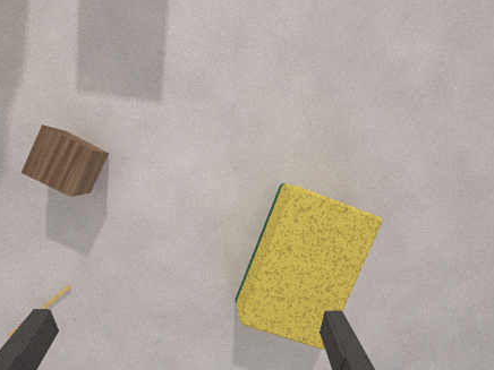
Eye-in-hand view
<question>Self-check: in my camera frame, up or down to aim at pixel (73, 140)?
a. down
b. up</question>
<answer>b. up</answer>
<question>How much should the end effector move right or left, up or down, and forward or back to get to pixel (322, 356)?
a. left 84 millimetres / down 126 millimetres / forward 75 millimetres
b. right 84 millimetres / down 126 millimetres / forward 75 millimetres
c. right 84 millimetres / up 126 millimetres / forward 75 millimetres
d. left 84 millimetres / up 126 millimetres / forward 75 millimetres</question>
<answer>b. right 84 millimetres / down 126 millimetres / forward 75 millimetres</answer>
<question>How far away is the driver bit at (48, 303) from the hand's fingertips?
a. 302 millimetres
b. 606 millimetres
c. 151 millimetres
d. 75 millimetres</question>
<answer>c. 151 millimetres</answer>
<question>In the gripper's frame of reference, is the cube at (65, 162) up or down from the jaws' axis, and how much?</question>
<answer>Up 18 millimetres</answer>
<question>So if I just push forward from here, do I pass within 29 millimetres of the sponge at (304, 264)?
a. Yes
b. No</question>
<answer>b. No</answer>
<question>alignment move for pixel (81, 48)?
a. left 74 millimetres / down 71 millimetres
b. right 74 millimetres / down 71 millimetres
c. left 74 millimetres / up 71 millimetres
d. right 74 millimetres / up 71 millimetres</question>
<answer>c. left 74 millimetres / up 71 millimetres</answer>
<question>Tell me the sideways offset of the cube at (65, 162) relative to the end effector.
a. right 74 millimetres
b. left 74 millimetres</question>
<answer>b. left 74 millimetres</answer>
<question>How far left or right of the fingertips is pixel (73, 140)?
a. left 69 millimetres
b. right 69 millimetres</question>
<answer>a. left 69 millimetres</answer>
